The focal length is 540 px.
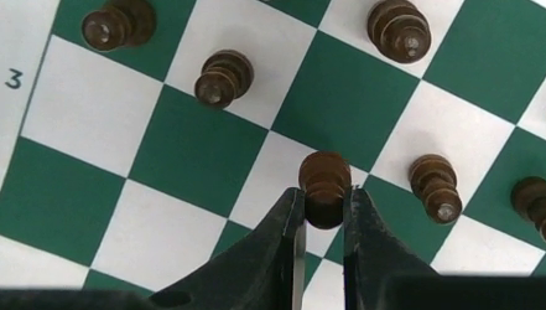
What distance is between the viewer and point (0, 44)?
0.180 metres

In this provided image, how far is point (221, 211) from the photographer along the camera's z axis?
0.636 ft

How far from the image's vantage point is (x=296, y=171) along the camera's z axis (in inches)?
7.30

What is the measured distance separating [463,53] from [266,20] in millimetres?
63

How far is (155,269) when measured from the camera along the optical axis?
20.5 cm

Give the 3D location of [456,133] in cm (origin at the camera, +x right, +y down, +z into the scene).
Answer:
(6.2, -0.7, 17.4)

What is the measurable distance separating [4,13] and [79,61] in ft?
0.084

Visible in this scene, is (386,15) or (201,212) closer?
(386,15)

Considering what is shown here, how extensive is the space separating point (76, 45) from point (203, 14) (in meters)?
0.042

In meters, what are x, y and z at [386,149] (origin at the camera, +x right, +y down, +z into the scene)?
(0.039, -0.002, 0.179)

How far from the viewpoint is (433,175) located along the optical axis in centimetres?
17.0

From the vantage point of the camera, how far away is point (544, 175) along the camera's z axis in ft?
0.579

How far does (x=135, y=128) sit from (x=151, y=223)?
0.116 feet

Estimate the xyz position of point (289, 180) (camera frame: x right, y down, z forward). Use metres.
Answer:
(0.006, 0.009, 0.187)

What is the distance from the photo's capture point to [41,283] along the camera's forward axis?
0.211m

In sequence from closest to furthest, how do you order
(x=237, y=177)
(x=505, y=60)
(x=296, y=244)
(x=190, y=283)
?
(x=190, y=283), (x=296, y=244), (x=505, y=60), (x=237, y=177)

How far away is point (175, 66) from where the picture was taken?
177 mm

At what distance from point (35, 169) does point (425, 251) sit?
0.138 metres

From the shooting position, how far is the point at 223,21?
17.0 cm

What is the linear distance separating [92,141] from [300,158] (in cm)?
6.9

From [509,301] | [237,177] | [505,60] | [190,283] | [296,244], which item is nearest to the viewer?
[509,301]

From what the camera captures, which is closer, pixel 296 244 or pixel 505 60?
pixel 296 244
